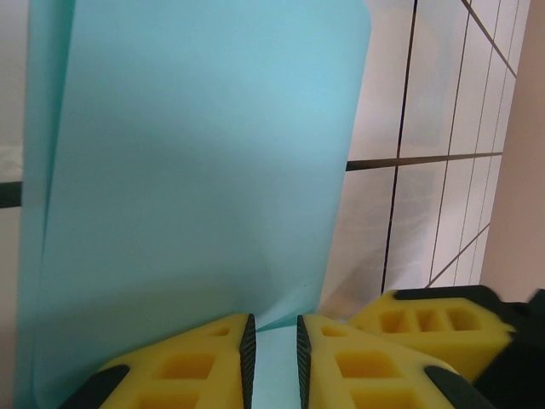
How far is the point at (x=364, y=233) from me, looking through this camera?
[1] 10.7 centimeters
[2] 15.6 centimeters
[2]
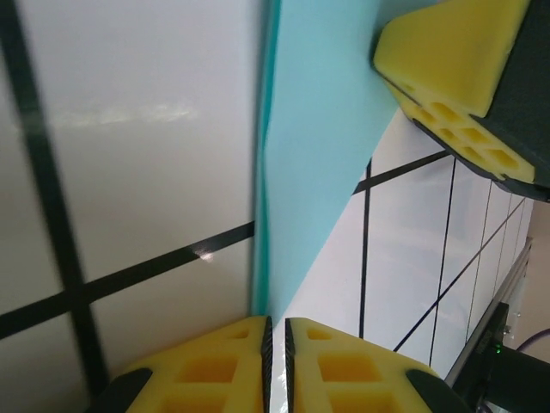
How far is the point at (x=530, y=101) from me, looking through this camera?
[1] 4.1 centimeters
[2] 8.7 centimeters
[2]
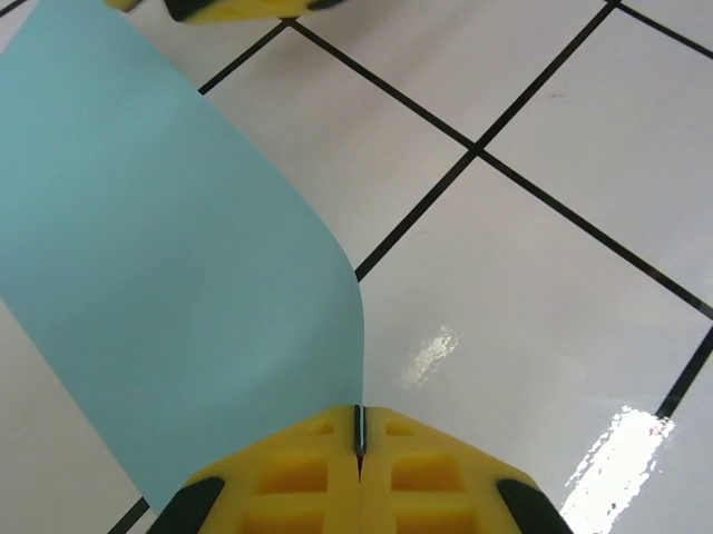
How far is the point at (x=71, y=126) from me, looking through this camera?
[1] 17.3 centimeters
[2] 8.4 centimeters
[1]
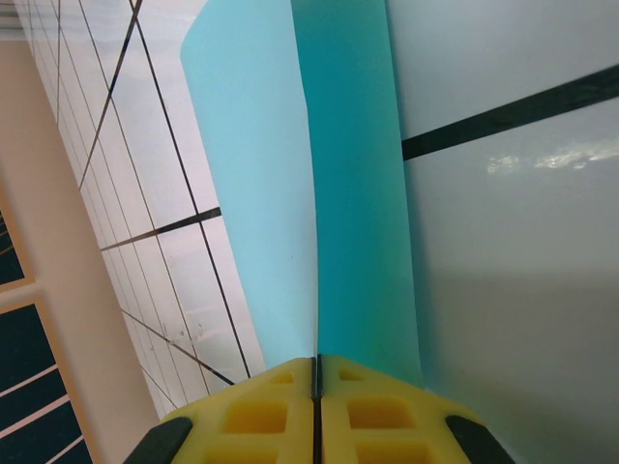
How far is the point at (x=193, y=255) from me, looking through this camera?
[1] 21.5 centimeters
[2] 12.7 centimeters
[1]
